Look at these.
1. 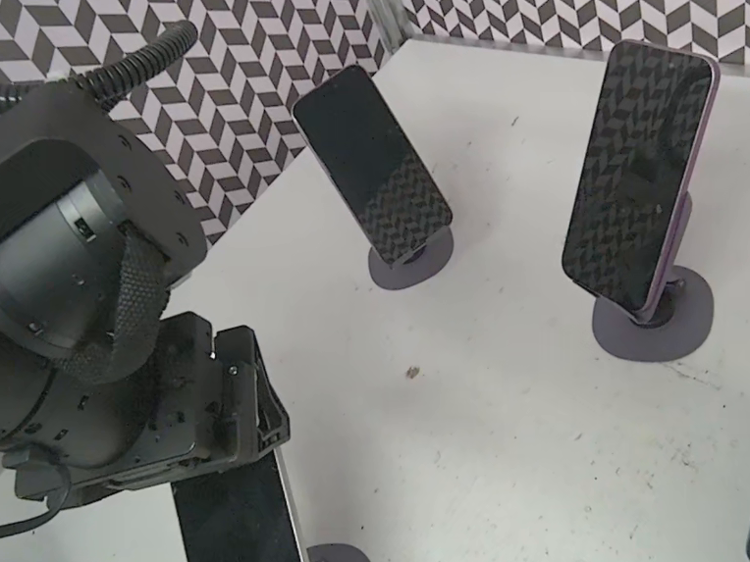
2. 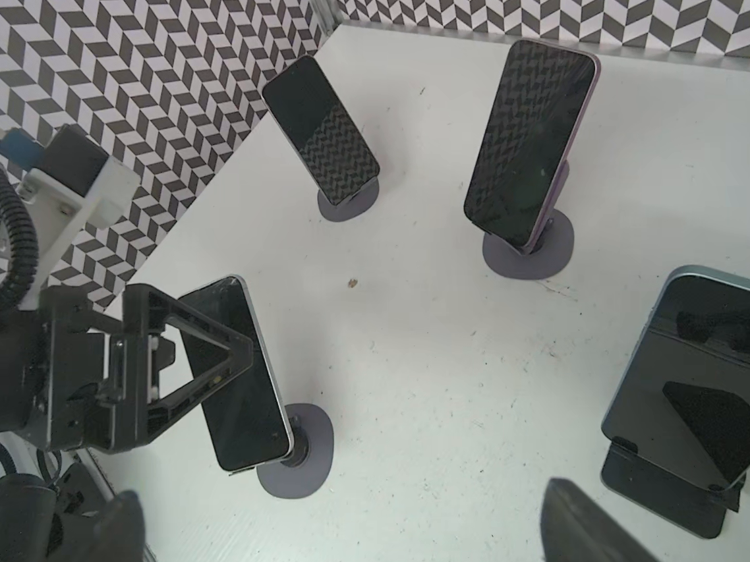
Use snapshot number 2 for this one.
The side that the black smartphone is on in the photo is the left.
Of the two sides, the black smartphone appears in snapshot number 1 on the right.
